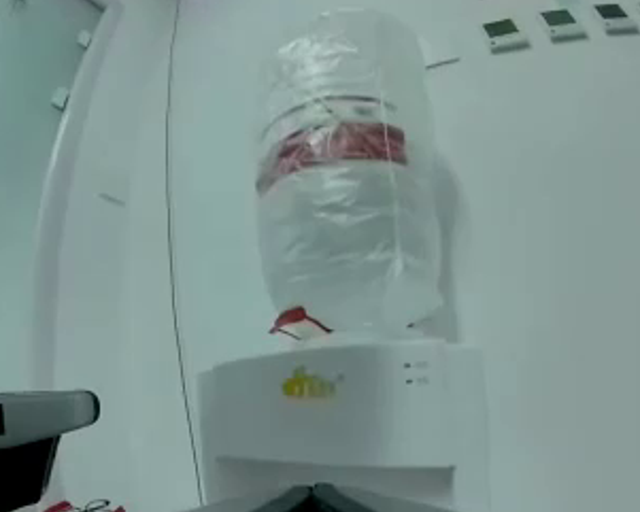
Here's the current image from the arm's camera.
Point to the dispenser, then give the depth in centimetres.
Answer: (345, 413), 25.7 cm
Guess how far the spot at pixel (251, 243) is from the lens.
Answer: about 74.0 cm
